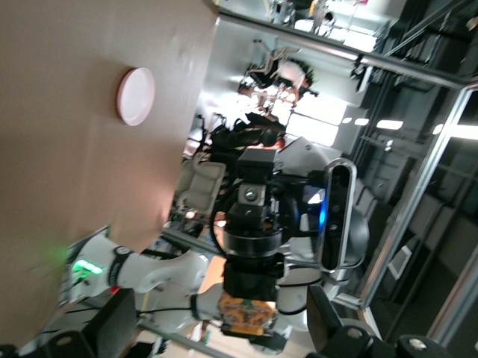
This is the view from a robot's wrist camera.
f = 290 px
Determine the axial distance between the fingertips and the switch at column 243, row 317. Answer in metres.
0.166 m.
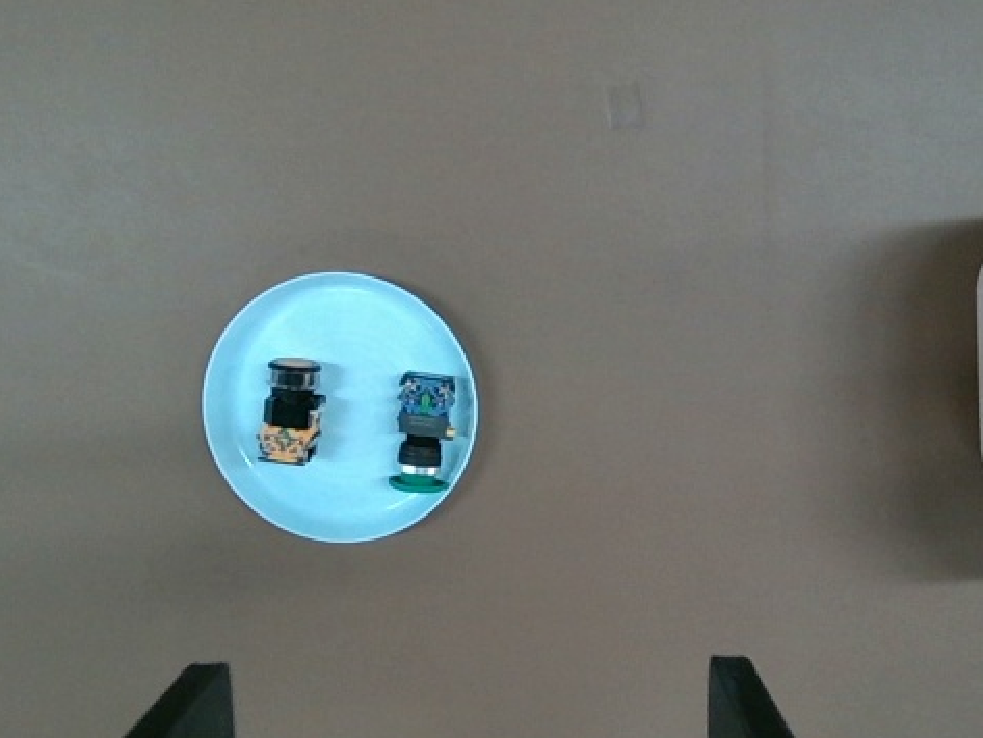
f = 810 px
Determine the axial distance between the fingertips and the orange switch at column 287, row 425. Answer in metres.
0.362 m.
